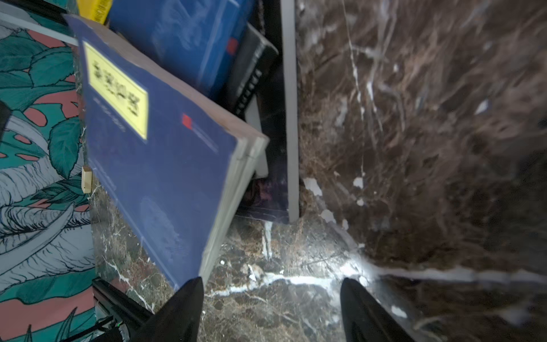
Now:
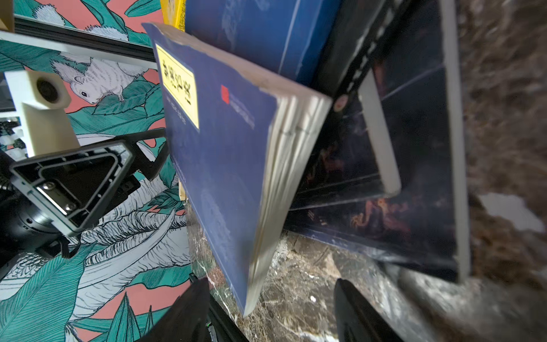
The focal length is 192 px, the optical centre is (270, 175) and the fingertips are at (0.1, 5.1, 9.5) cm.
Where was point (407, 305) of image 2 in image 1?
[275, 248]
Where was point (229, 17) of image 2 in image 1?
[158, 38]
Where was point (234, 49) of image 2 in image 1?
[162, 62]
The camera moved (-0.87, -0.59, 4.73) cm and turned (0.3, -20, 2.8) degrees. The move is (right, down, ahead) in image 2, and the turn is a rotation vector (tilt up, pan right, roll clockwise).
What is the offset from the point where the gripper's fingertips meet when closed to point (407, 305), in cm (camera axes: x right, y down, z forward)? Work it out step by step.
In image 1: (275, 248)
Lens distortion: small
Without the rotation = (275, 248) rotated by (-0.3, 20, -2.8) degrees = (350, 253)
Parallax in x = 350 - 407 = -57 px
Pixels from centre = 350 - 270 = 80 px
Depth = (focal length * move right - pixels from centre * move ahead) / parallax = (192 * (-0.87) - 80 * 4.73) / (-57) = (-167.04 - 378.4) / (-57) = -545.44 / (-57) = 9.6 cm
Right of the camera ~ 6.9 cm
Down from the camera ~ 6.1 cm
From the fingertips = (right, down, depth) - fingertips = (6.9, 6.1, 9.6) - (0.1, 5.1, 9.5) = (6.8, 1.0, 0.1) cm
Is that point where the fingertips would close? no
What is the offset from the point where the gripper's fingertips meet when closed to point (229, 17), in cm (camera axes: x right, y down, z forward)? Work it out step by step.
In image 1: (158, 38)
Lens distortion: small
Without the rotation = (158, 38) rotated by (-0.3, 20, -2.8) degrees = (230, 60)
Parallax in y = 60 - 17 = 43 px
Pixels from centre = 60 - 175 = -115 px
Depth = (focal length * move down - pixels from centre * move ahead) / parallax = (192 * (-0.59) - (-115) * 4.73) / 43 = (-113.28 - (-543.95)) / 43 = 430.67 / 43 = 10.0 cm
Right of the camera ~ -2.2 cm
Down from the camera ~ -7.7 cm
From the fingertips = (right, down, depth) - fingertips = (-2.2, -7.7, 10.0) - (0.1, 5.1, 9.5) = (-2.3, -12.8, 0.5) cm
Is that point where the fingertips would close? no
